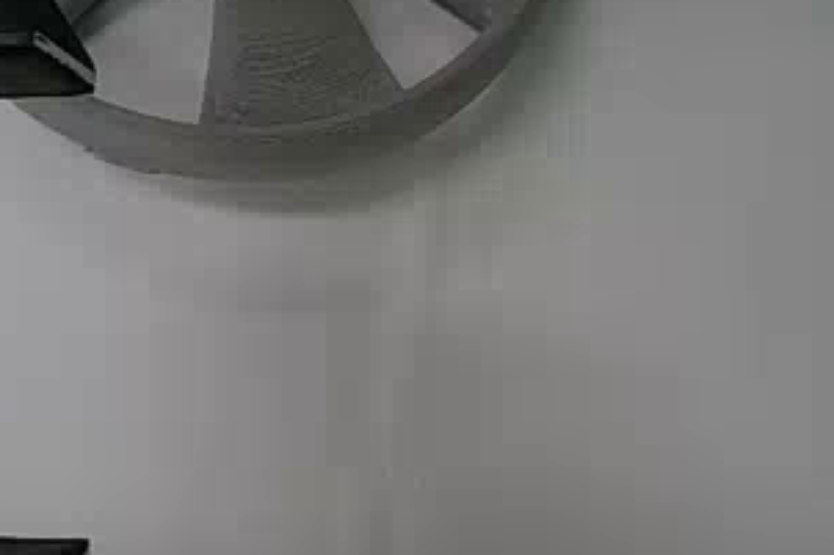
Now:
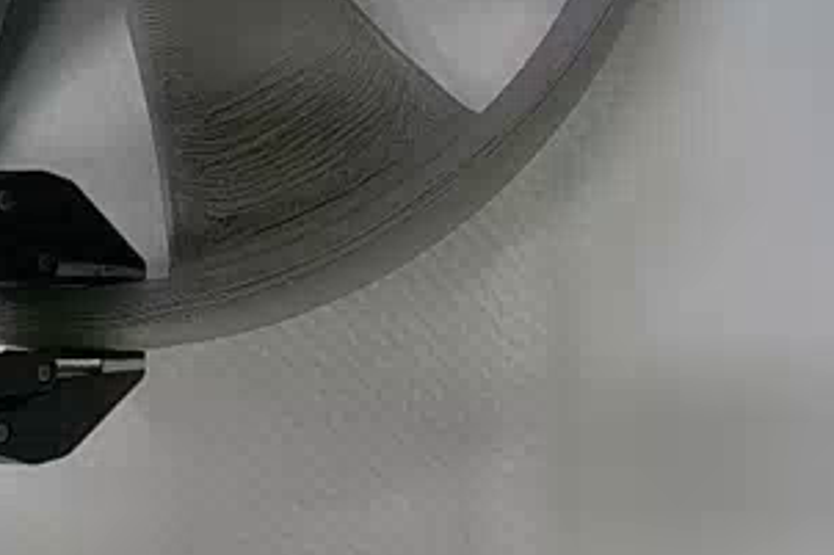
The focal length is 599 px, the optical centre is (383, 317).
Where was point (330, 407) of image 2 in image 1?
[279, 285]
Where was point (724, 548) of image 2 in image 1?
[523, 414]
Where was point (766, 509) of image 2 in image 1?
[552, 393]
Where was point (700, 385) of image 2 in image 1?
[520, 307]
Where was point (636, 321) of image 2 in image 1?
[485, 261]
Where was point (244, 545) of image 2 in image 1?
[206, 370]
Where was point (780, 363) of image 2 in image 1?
[571, 301]
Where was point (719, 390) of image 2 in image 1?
[532, 313]
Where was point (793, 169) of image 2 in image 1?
[594, 183]
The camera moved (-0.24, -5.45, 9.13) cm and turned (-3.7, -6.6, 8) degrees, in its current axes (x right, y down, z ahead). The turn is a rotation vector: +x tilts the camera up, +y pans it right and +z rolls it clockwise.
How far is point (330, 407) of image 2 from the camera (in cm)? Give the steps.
Match in image 1: (279, 285)
Lens distortion: small
Without the rotation = (279, 285) rotated by (3.7, 6.6, -8) degrees = (342, 257)
Disparity in y = 257 - 407 = -150 px
Pixels from centre = 257 - 317 = -60 px
Depth = (focal length · move down - pixels from centre · move ahead) / disparity = (599 · (-5.45) - (-60) · 9.13) / (-150) = (-3264.55 - (-547.8)) / (-150) = -2716.75 / (-150) = 18.1 cm
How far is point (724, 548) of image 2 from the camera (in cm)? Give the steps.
Match in image 1: (523, 414)
Lens distortion: small
Without the rotation = (523, 414) rotated by (3.7, 6.6, -8) degrees = (607, 352)
Disparity in y = 352 - 548 = -196 px
Pixels from centre = 352 - 317 = 35 px
Depth = (focal length · move down - pixels from centre · move ahead) / disparity = (599 · (-5.45) - 35 · 9.13) / (-196) = (-3264.55 - 319.55) / (-196) = -3584.1 / (-196) = 18.3 cm
